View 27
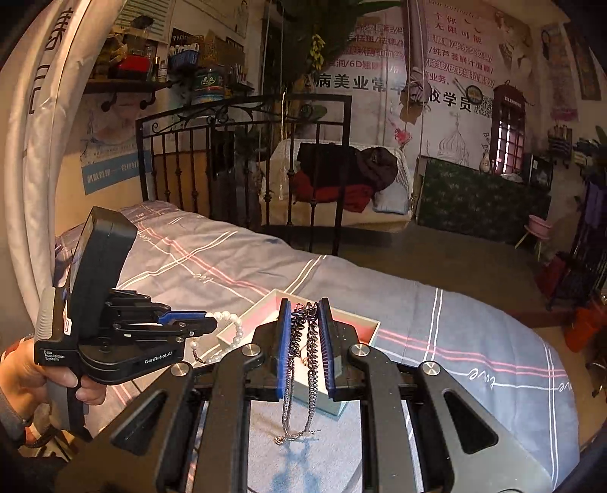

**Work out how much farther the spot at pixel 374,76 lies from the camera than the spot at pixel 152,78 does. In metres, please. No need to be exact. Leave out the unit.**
1.2

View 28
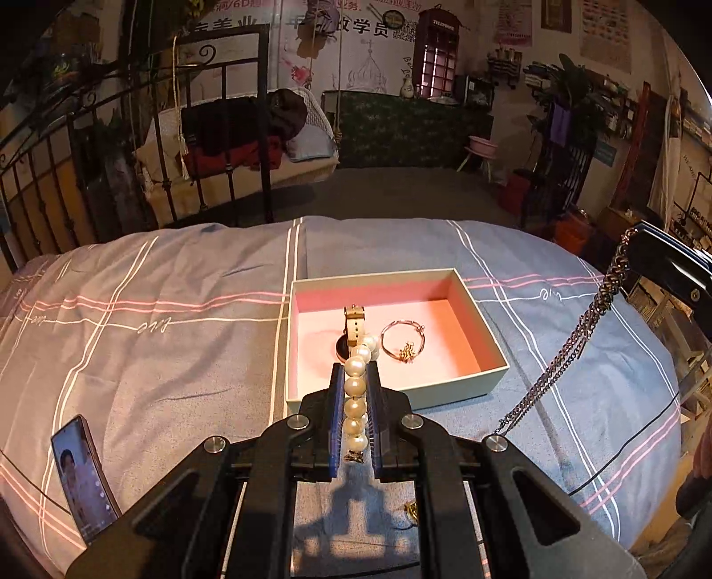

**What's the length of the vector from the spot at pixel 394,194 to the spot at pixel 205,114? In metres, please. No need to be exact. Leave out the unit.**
1.4

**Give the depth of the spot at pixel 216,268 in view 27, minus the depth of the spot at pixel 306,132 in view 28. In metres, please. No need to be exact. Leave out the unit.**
-0.8

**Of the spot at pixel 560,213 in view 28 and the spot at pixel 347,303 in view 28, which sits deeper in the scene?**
spot at pixel 560,213 in view 28

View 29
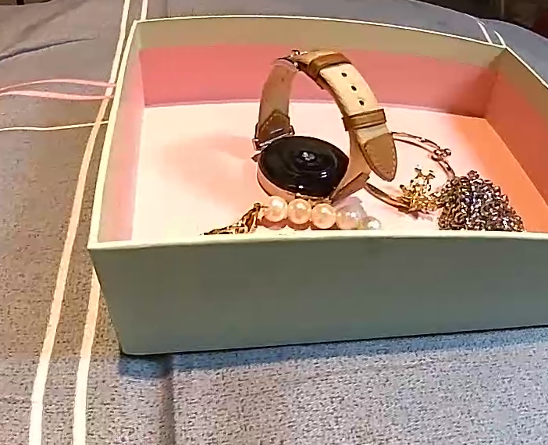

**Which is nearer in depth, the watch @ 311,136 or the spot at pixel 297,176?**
spot at pixel 297,176

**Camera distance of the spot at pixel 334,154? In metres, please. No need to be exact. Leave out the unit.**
0.2

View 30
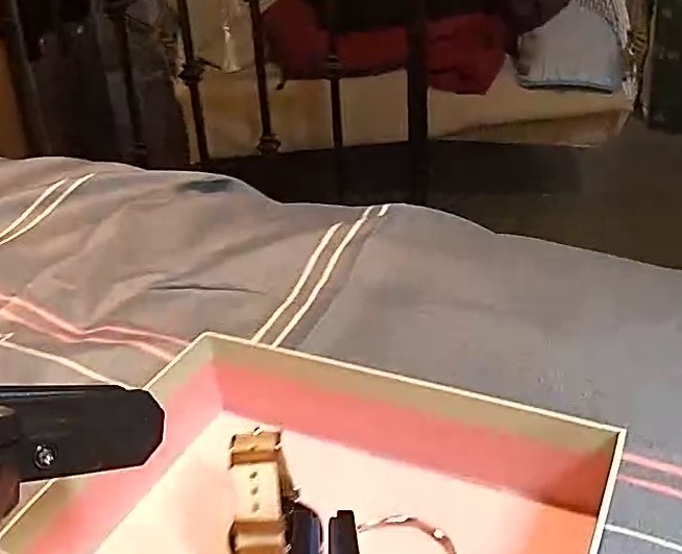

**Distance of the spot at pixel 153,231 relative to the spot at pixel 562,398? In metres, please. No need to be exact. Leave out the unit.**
0.3

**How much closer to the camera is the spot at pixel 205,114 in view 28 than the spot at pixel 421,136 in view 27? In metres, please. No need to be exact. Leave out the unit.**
1.1

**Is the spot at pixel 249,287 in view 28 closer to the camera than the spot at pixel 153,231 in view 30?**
yes

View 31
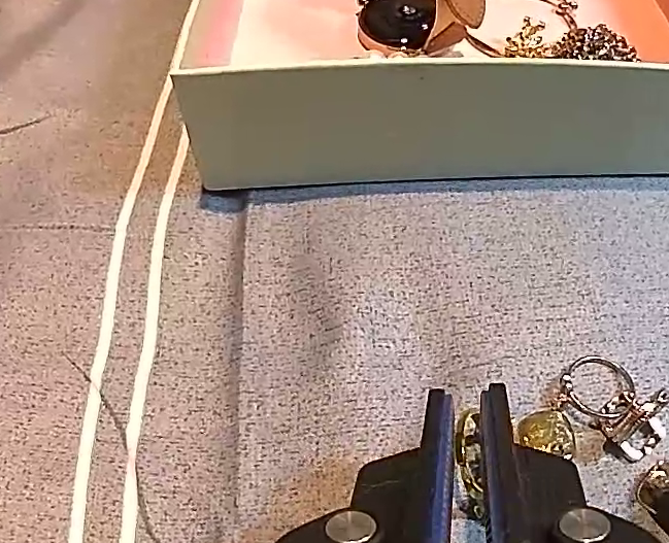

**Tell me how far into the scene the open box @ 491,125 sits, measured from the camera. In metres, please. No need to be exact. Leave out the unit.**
0.2

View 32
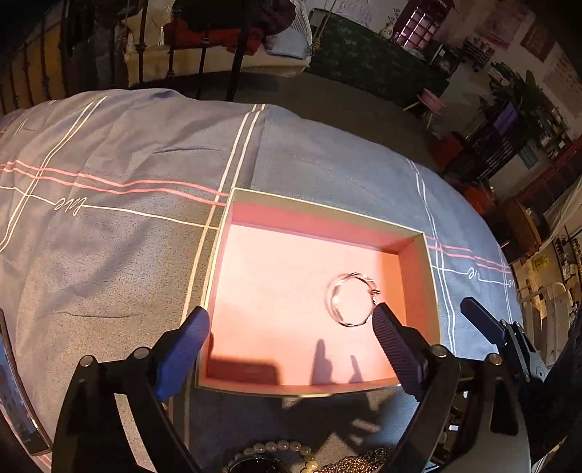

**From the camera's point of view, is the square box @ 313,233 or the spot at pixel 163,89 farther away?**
spot at pixel 163,89

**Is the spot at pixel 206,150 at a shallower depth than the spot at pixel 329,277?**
no

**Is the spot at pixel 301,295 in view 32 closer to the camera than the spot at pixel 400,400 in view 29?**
no

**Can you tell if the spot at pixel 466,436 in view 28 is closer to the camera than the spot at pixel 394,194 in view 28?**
yes

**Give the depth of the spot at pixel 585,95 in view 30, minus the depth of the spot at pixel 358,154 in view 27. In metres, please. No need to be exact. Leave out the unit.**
-0.4

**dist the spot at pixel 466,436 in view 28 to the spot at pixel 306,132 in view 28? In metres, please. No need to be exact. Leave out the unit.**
1.7

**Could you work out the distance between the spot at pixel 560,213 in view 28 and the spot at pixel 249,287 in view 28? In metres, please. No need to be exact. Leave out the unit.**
2.6

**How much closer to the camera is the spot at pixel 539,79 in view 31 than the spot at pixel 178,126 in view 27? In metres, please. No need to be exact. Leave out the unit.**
0.9

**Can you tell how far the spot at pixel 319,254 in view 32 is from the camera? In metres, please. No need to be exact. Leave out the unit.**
0.2

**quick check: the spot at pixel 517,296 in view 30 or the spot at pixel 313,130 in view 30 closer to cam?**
spot at pixel 517,296 in view 30

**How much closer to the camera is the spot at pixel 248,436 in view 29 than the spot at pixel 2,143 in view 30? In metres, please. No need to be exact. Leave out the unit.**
1.0

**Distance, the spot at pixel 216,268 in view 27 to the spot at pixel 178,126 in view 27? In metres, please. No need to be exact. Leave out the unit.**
1.0

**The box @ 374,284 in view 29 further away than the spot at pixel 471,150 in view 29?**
no

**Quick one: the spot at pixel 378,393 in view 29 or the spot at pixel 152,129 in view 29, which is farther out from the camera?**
spot at pixel 152,129 in view 29

